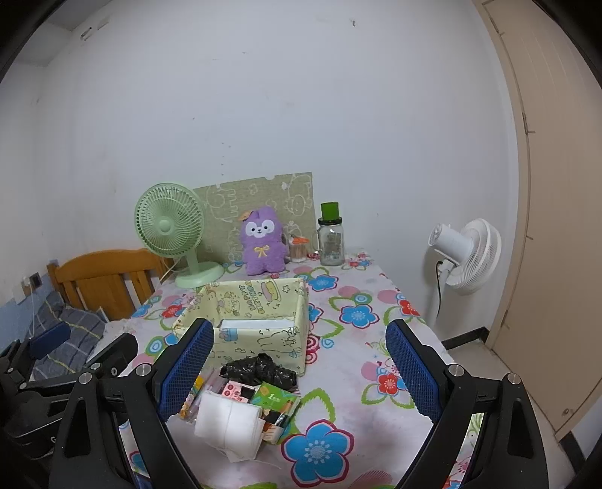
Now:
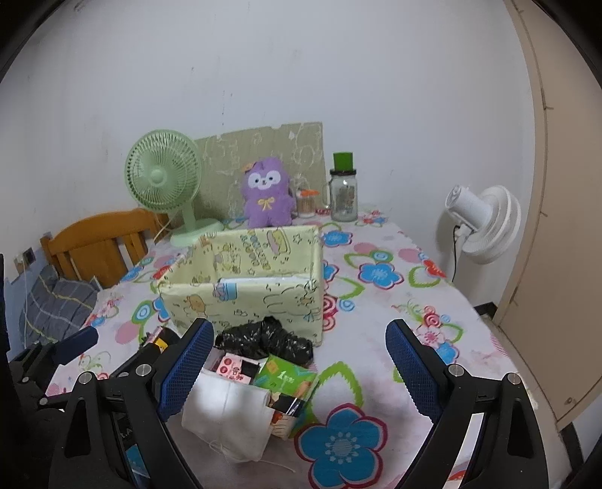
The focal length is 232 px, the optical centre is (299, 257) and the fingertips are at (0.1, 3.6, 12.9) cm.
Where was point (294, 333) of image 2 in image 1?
[282, 366]
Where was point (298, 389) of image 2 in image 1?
[283, 406]
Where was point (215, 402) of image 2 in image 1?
[220, 415]
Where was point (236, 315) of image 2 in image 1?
[237, 351]
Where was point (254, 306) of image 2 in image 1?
[250, 345]
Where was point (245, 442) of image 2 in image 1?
[243, 445]
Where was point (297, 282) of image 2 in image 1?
[283, 327]
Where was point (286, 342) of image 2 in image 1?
[275, 372]
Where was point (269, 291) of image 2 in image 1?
[261, 335]
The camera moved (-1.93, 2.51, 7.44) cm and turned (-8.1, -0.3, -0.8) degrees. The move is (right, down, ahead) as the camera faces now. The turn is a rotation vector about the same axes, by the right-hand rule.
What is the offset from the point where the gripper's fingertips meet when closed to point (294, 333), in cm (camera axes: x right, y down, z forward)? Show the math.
Same point in image 1: (282, 366)
Lens distortion: too large to triangulate
Estimated depth ≈ 25.7 cm
Right of the camera ≈ -0.5 cm
Down from the camera ≈ 8.7 cm
Offset = (right, down, depth) − fingertips = (-0.5, 8.7, 25.7) − (0.1, 3.6, 12.9) = (-0.6, 5.1, 12.8) cm
Is that point where the fingertips would close? no
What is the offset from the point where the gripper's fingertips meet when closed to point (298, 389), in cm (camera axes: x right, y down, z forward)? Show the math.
Same point in image 1: (283, 406)
Lens distortion: too large to triangulate
Estimated depth ≈ 18.3 cm
Right of the camera ≈ -0.1 cm
Down from the camera ≈ 11.7 cm
Offset = (right, down, depth) − fingertips = (-0.1, 11.7, 18.3) − (0.1, 3.6, 12.9) = (-0.2, 8.1, 5.4) cm
Is that point where the fingertips would close? no
